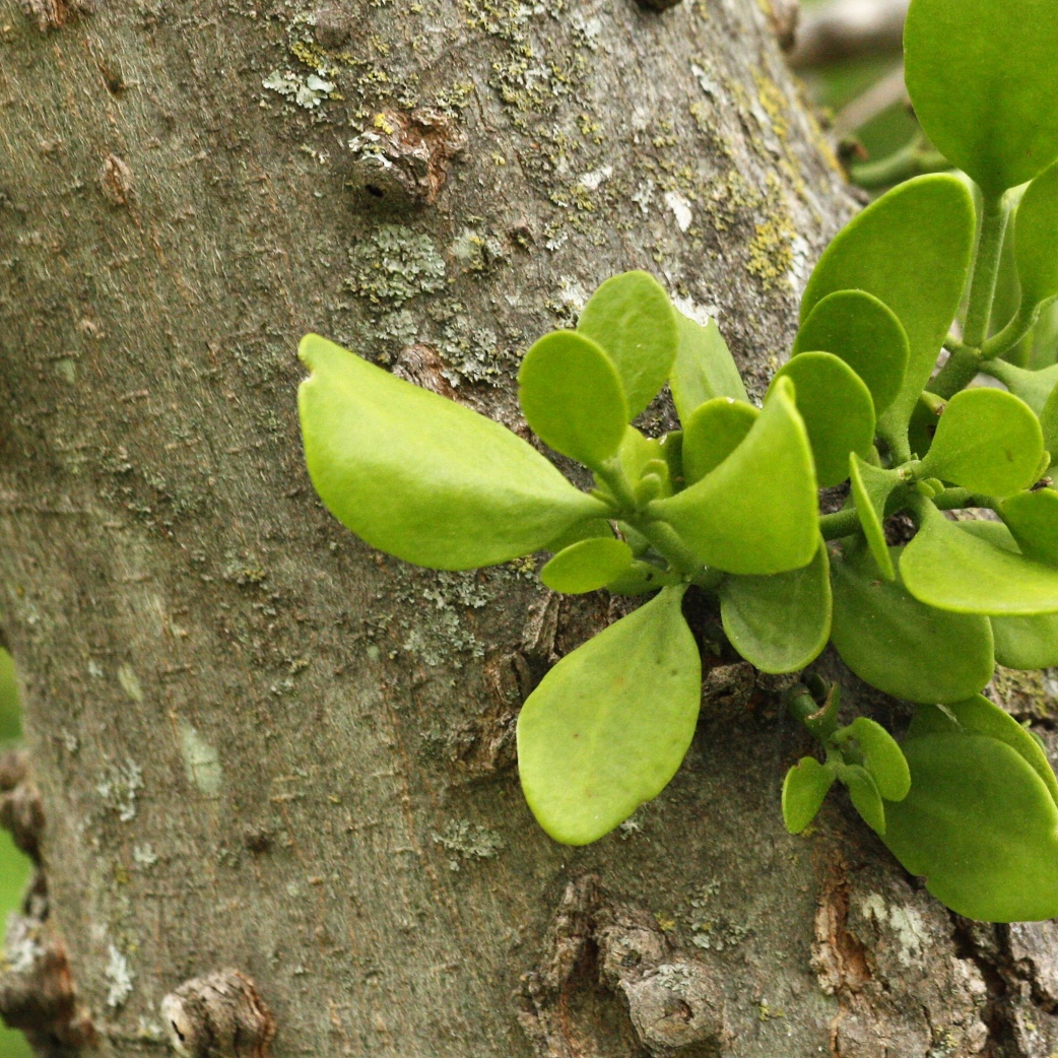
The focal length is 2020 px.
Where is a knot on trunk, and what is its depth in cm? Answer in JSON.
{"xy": [619, 977], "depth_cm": 23.5}
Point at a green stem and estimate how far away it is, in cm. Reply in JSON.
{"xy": [986, 267], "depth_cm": 25.1}
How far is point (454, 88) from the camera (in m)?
0.244
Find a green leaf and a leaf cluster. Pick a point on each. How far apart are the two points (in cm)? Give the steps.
Green leaf: at (427, 469), depth: about 21.3 cm
Leaf cluster: at (915, 428), depth: about 24.8 cm
Offset across the image: about 5.3 cm
Depth offset = 24.8 - 21.3 = 3.5 cm
Total distance = sqrt(offset across the image^2 + depth offset^2) = sqrt(5.3^2 + 3.5^2) = 6.4 cm
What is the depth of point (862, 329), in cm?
22.6
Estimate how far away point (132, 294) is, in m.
0.240
